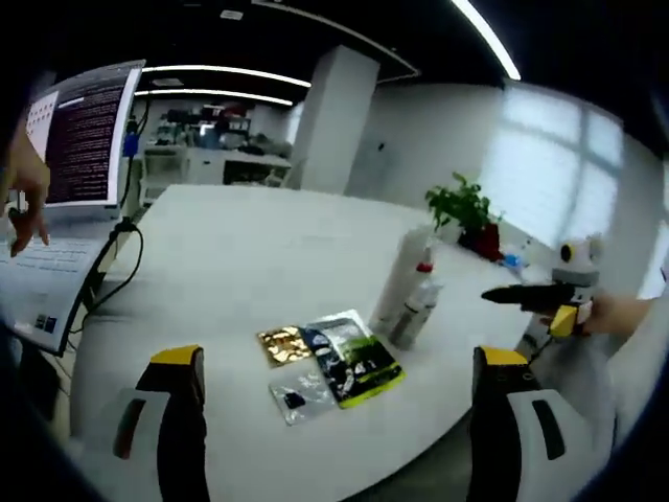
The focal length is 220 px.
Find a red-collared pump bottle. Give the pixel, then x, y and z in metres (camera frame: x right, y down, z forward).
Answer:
[420, 302], at (0.120, 0.078, 0.305)

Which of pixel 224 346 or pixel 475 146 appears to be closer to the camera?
pixel 224 346

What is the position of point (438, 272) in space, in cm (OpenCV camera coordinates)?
(32.6, 7.4, 67.3)

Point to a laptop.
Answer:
(63,210)

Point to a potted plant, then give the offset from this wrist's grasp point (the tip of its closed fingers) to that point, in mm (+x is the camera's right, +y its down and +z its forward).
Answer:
(465, 210), offset (623, -242, 825)

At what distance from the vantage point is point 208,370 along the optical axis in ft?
0.71

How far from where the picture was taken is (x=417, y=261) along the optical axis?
0.33 meters

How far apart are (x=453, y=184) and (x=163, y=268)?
287.7 centimetres

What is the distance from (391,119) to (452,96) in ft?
3.80

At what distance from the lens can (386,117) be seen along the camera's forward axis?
3231mm

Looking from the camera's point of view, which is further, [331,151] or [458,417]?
[331,151]

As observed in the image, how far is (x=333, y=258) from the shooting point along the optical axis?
580 mm

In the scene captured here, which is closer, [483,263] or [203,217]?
[203,217]

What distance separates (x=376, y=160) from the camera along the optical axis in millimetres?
3478

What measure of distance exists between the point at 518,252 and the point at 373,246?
1.12 m

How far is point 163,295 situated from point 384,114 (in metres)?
3.97

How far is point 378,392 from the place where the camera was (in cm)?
25.4

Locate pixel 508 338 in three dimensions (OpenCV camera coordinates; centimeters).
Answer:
(43.3, 22.6, 41.0)

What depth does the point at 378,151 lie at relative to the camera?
3.43m

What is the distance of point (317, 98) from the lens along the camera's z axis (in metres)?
2.53

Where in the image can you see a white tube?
(402, 274)

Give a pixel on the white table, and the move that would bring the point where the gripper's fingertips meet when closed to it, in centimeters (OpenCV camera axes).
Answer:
[240,251], offset (-23.2, -4.6, 37.0)
